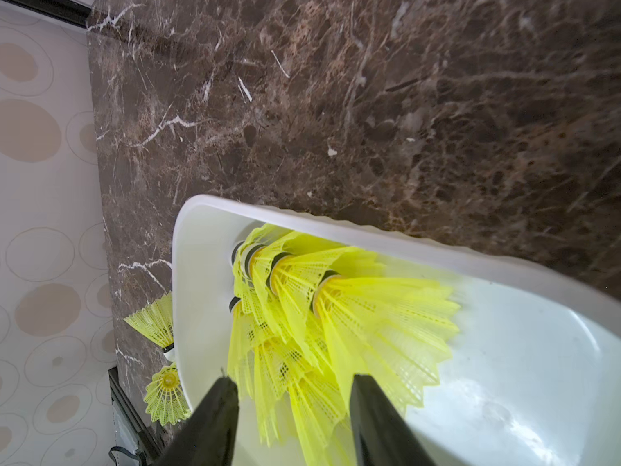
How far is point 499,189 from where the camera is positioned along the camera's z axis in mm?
128

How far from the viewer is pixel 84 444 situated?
63.0cm

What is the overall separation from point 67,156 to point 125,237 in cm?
24.7

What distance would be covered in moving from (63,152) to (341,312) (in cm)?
68.2

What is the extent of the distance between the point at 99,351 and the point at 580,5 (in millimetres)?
870

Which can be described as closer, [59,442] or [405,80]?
[405,80]

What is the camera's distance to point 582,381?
0.378ft

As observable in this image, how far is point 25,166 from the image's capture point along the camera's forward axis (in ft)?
1.616

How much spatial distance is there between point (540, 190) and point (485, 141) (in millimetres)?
29

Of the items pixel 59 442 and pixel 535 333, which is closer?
pixel 535 333

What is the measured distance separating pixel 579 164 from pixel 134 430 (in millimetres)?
753

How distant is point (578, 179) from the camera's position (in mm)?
113

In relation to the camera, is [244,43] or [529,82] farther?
[244,43]

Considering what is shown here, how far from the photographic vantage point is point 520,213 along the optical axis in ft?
0.409

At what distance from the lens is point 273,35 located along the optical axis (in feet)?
0.660

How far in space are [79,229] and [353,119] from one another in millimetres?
669

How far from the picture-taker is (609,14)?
0.339 ft

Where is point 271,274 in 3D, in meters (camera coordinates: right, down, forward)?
(-0.023, 0.022, 0.160)

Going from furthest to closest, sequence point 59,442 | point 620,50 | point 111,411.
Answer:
point 111,411, point 59,442, point 620,50

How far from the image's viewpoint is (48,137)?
513mm

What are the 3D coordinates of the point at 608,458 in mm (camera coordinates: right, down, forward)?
(113, 81, 112)

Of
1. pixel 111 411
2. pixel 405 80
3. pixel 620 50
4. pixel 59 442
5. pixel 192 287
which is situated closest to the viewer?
pixel 620 50

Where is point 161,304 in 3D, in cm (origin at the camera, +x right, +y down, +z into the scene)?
(-18.3, 8.2, 32.4)
